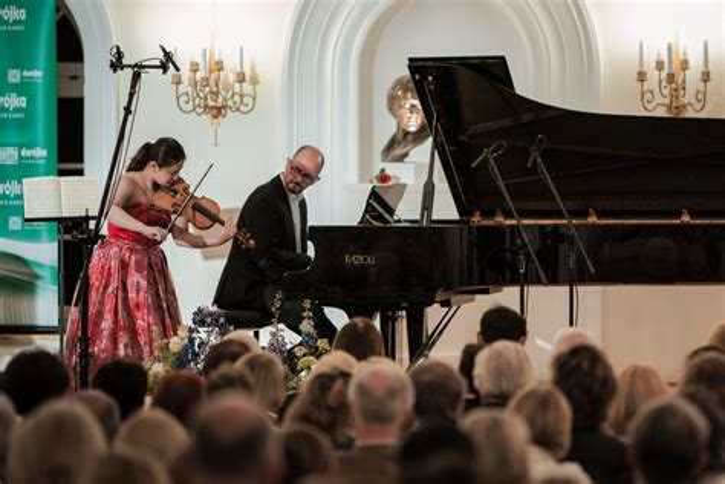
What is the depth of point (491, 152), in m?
12.009
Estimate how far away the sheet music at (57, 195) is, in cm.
1220.6
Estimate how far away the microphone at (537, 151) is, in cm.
1166.4
